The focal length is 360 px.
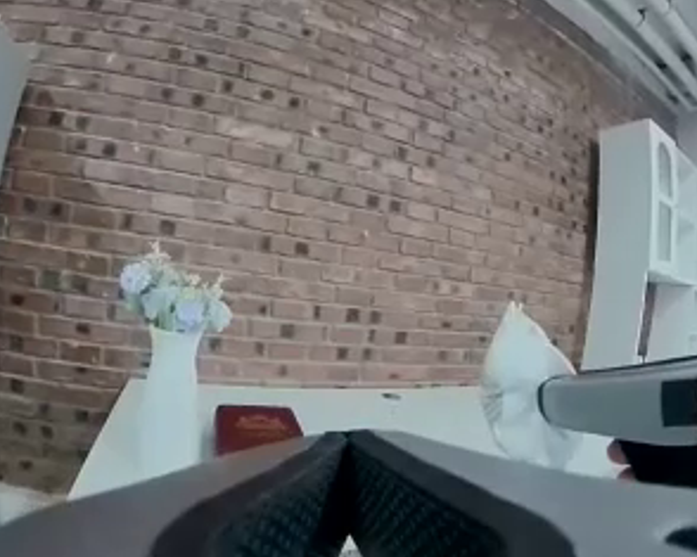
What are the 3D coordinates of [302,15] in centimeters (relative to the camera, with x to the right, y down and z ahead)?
(-14.1, -81.9, 94.8)

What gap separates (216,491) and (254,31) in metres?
1.158

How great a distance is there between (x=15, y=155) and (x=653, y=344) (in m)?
2.755

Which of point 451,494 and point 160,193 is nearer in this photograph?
point 451,494

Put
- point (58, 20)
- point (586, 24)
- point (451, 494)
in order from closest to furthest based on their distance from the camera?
1. point (451, 494)
2. point (58, 20)
3. point (586, 24)

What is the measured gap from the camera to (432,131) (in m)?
1.152

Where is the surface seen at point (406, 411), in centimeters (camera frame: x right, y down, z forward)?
(16.3, 37.3, 97.2)

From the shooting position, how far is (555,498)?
65 mm

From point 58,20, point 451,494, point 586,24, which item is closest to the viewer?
point 451,494

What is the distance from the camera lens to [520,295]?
4.470 feet

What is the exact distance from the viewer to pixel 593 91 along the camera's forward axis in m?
1.549

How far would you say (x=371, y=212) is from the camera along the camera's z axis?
1082 millimetres

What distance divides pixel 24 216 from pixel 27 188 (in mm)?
74

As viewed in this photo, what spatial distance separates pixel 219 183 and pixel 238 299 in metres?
0.319

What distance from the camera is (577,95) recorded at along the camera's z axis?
4.863ft

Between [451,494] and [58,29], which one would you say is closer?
[451,494]

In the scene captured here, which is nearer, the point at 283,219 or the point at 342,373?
the point at 283,219

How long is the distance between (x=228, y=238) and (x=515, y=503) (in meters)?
0.945

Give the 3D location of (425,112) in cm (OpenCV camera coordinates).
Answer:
(26.6, -56.6, 113.8)

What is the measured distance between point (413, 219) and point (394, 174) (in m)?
0.158

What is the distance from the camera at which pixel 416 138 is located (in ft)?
3.699

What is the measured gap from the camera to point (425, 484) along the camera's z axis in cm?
7.8

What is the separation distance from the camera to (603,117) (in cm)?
158.3
